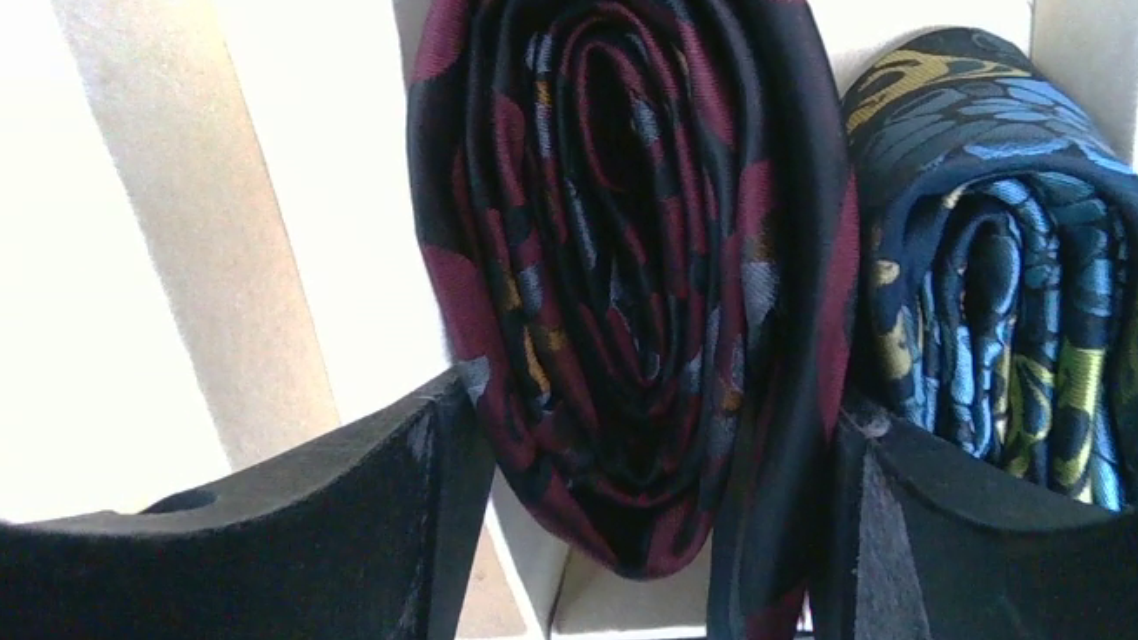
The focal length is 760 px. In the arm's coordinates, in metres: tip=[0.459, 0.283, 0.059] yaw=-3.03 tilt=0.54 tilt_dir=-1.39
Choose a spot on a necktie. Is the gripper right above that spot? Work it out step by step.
Necktie: pixel (632, 185)
Going straight down, the gripper lands at: (638, 368)
Gap right in the image ≈ 0.000 m
Gap up in the image ≈ 0.039 m
Image right, in the arm's axes = (cos(yaw), sin(yaw)) = (cos(-3.03), sin(-3.03)) = (-0.994, -0.111)
Image up, in the arm's axes = (-sin(yaw), cos(yaw)) = (0.111, -0.994)
Move = gap right × image right + gap up × image up = 0.000 × (-0.994, -0.111) + 0.039 × (0.111, -0.994) = (0.004, -0.039) m
Target = tip + move = (0.459, 0.283) + (0.004, -0.039) = (0.463, 0.244) m
Distance to move = √(0.004² + (-0.039)²) = 0.039 m
Lined up (within 0.02 m)? 0.039 ≥ 0.02, so no
